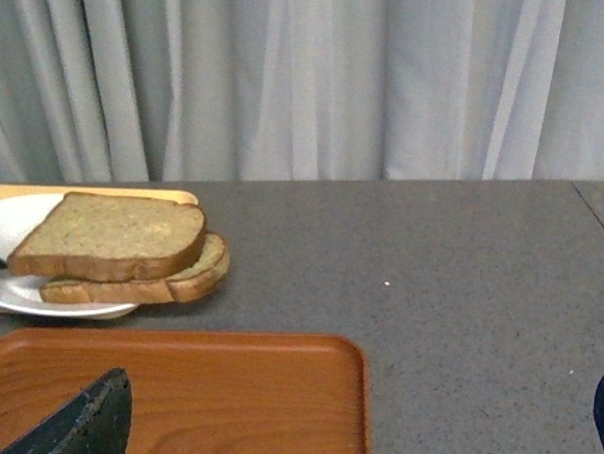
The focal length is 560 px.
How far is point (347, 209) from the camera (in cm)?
64.6
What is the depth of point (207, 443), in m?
0.372
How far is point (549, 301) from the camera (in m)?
0.498
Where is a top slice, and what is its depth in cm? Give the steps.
Pixel: (102, 238)
Edges: (31, 232), (202, 246)
Size in pixels = √((202 - 31)² + (246 - 232)²) = 172 px
Actual size ≈ 15.1 cm
Distance from the camera = focal length × actual size / size in pixels = 560 × 15.1 / 172 = 49.2 cm
